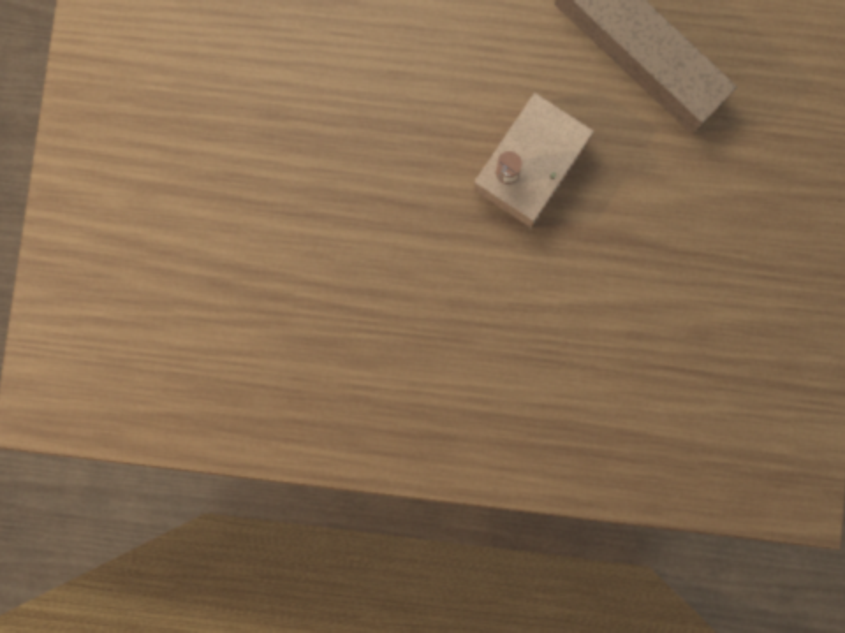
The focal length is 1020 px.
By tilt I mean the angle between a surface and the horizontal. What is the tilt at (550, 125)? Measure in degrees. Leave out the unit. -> 0
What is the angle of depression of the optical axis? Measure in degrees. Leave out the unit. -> 86
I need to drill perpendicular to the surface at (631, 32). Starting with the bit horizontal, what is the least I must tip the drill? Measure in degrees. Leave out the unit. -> 90
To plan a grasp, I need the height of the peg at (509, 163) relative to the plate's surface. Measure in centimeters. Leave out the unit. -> 4.1
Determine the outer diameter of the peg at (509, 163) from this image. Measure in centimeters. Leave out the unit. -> 2.2
